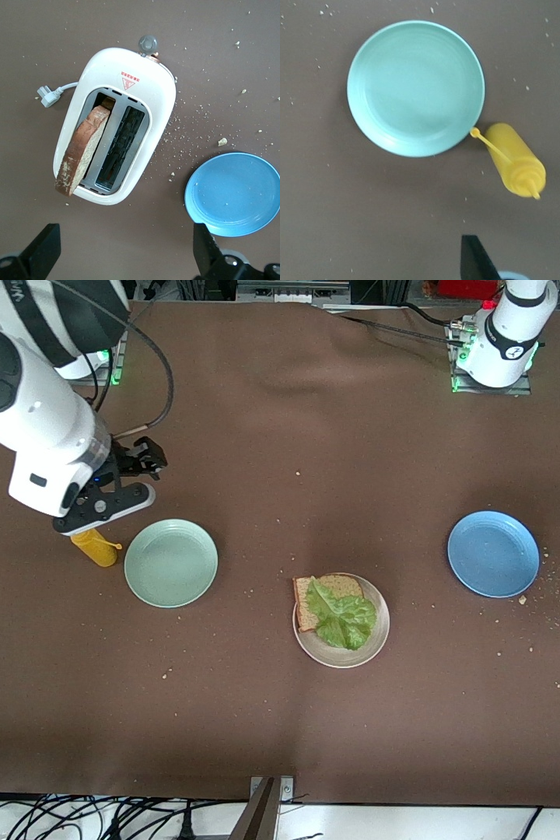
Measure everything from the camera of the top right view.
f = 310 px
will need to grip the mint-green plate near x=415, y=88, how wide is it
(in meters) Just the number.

0.199

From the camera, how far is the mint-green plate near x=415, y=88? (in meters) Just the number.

0.471

